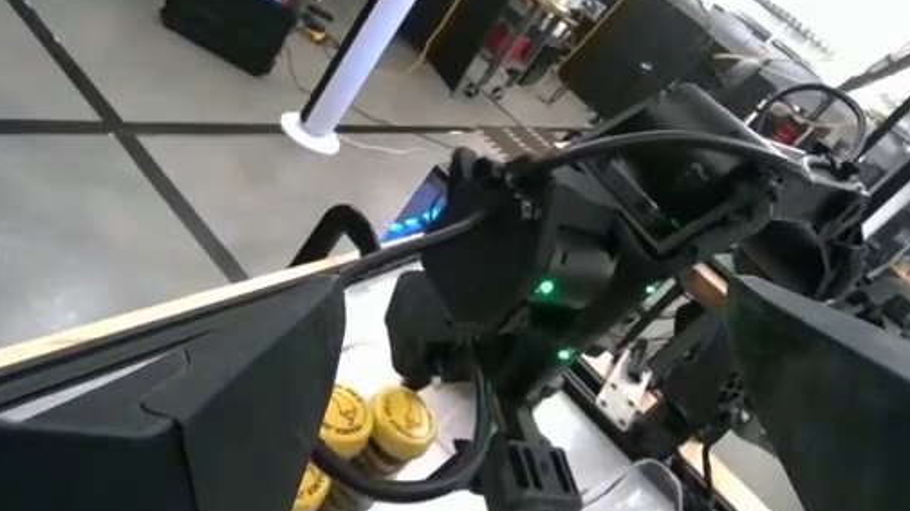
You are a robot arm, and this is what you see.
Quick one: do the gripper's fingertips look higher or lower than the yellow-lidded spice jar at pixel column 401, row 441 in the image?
higher
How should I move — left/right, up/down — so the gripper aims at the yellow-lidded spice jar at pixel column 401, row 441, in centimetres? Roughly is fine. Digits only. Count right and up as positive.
(-7, -21)
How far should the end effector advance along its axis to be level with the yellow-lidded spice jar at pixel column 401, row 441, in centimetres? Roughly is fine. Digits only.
20
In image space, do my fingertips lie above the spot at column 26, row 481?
yes
